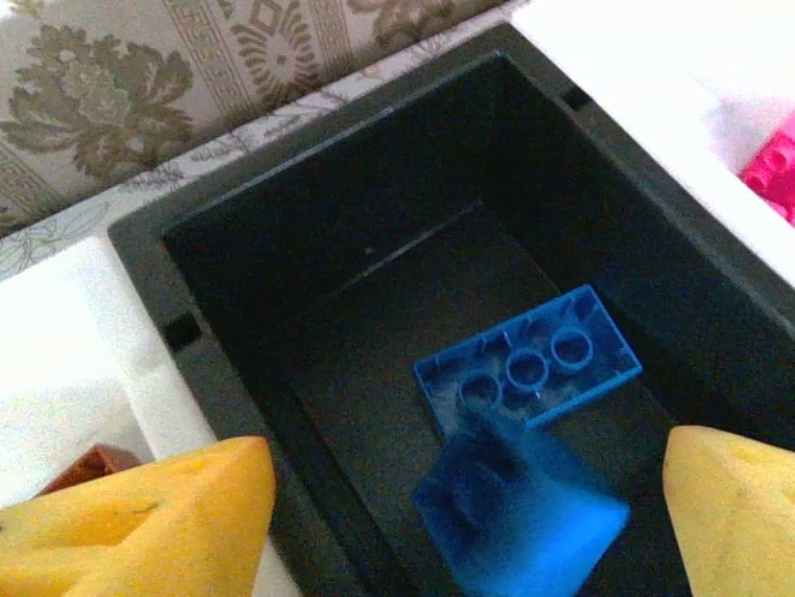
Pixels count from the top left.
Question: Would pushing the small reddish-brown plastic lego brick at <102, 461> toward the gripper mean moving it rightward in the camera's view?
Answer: yes

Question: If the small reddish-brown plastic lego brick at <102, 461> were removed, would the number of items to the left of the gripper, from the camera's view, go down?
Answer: yes

